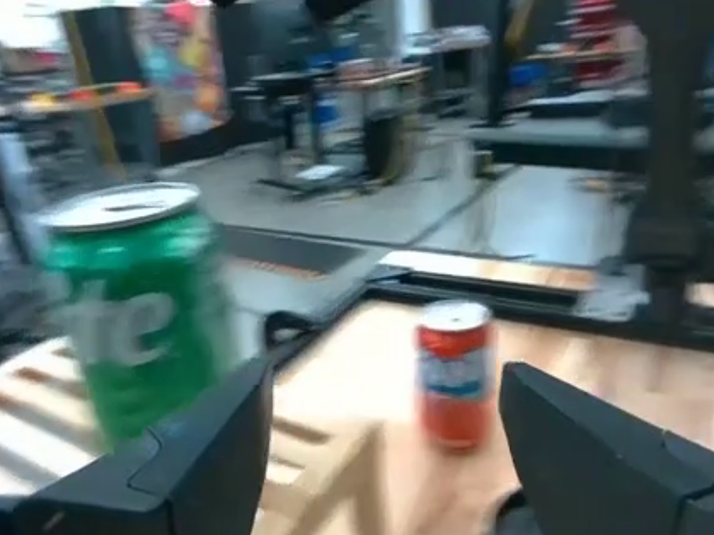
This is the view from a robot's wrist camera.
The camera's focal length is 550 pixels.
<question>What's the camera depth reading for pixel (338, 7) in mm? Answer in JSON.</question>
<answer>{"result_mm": 180}</answer>
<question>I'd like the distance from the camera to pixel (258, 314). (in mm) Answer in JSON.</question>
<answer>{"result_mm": 2681}</answer>
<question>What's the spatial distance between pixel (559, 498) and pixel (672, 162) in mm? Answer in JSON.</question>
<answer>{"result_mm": 525}</answer>
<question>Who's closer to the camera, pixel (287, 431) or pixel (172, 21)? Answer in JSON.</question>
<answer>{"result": "pixel (287, 431)"}</answer>
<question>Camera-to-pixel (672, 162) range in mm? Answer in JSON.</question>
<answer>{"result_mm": 520}</answer>
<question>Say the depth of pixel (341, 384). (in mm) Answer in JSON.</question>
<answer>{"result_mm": 591}</answer>
